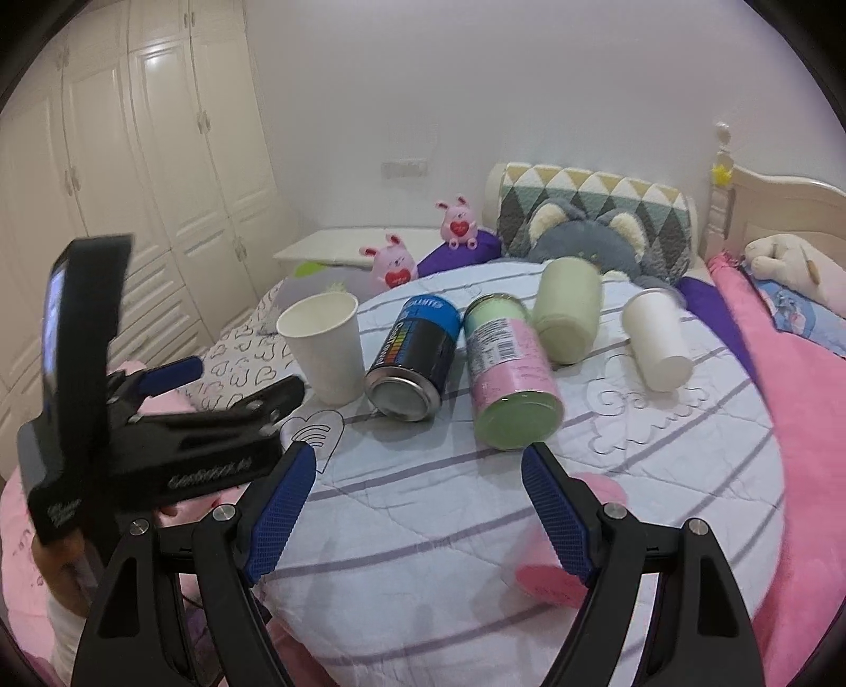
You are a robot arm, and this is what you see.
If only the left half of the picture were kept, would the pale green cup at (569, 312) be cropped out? yes
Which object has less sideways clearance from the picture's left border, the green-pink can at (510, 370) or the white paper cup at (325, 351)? the white paper cup
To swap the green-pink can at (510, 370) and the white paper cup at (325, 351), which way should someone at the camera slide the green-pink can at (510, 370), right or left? left
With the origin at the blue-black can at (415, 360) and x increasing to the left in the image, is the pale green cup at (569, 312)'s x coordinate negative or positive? negative
